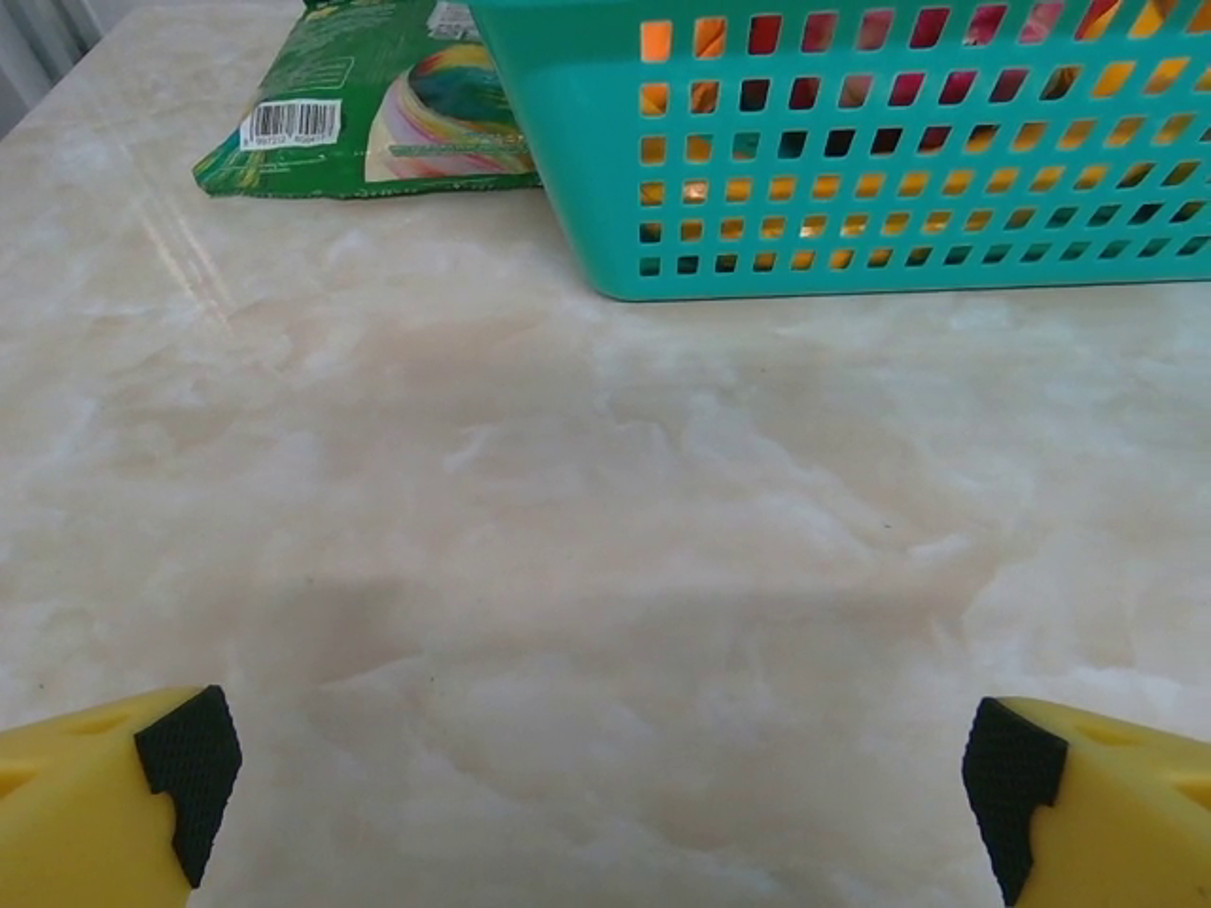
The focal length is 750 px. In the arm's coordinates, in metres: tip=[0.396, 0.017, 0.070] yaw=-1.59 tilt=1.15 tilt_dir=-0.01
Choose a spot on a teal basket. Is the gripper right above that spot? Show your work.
Teal basket: pixel (729, 146)
Going straight down, the gripper lands at: (605, 843)
Error right in the picture ≈ 0.029 m
Error up in the picture ≈ 0.131 m
Picture right, in the arm's axes = (cos(yaw), sin(yaw)) = (cos(-1.59), sin(-1.59)) = (-0.019, -1.000)
Picture up, in the arm's axes = (-sin(yaw), cos(yaw)) = (1.000, -0.019)
Move = error right × picture right + error up × picture up = 0.029 × (-0.019, -1.000) + 0.131 × (1.000, -0.019) = (0.130, -0.031) m
Goal = tip + move = (0.396, 0.017) + (0.130, -0.031) = (0.526, -0.014) m
Distance to move = √(0.130² + (-0.031)²) = 0.134 m
Lined up (within 0.02 m)? 0.134 ≥ 0.02, so no
